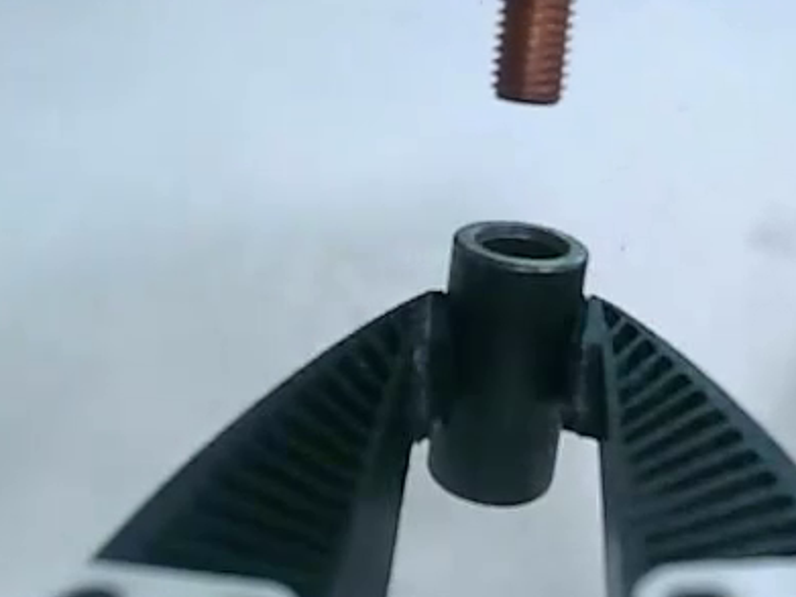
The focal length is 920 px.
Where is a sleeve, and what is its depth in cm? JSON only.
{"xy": [509, 365], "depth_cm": 12.0}
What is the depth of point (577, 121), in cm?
32.6
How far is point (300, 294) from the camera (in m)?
0.246
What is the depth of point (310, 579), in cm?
7.9
